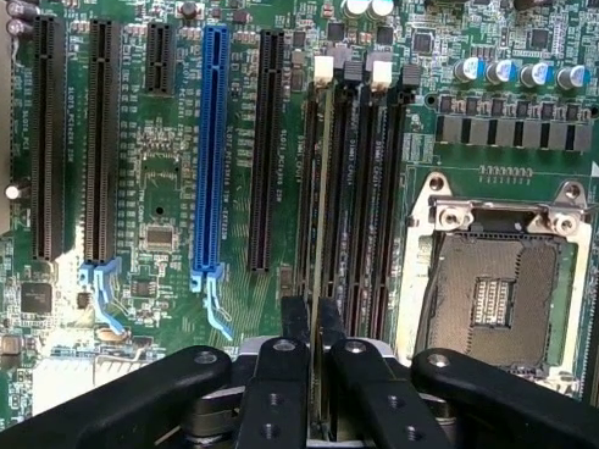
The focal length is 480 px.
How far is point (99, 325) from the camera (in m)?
0.190
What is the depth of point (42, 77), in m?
0.169
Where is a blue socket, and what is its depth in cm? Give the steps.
Position in the image: (210, 147)
Edges: (208, 26), (211, 325)
Size in pixels = √((211 − 208)² + (325 − 26)²) = 299 px
Physical size ≈ 10.7 cm
Distance = focal length × physical size ÷ size in pixels = 480 × 10.7 ÷ 299 = 17.2 cm
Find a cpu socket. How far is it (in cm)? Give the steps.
Position in the image: (498, 287)
Edges: (402, 263), (584, 280)
Size in pixels = √((584 − 402)² + (280 − 263)²) = 183 px
Physical size ≈ 7.6 cm
Distance = focal length × physical size ÷ size in pixels = 480 × 7.6 ÷ 183 = 19.9 cm
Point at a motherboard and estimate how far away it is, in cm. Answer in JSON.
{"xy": [156, 183], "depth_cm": 18.5}
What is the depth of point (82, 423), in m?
0.078
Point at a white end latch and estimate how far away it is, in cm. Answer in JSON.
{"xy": [326, 67], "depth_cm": 16.5}
